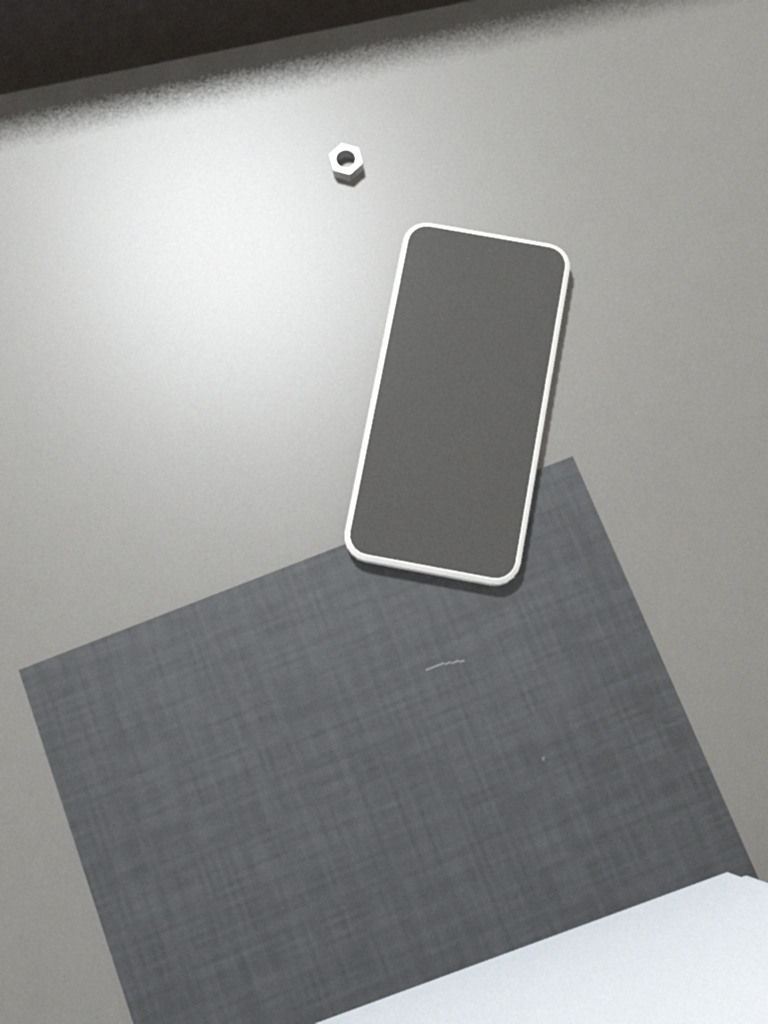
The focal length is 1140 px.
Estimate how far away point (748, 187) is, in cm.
49.7
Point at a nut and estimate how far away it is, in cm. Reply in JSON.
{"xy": [345, 153], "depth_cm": 49.8}
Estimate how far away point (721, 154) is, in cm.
50.1
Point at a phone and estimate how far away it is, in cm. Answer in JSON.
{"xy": [458, 405], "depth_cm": 46.8}
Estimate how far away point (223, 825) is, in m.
0.443
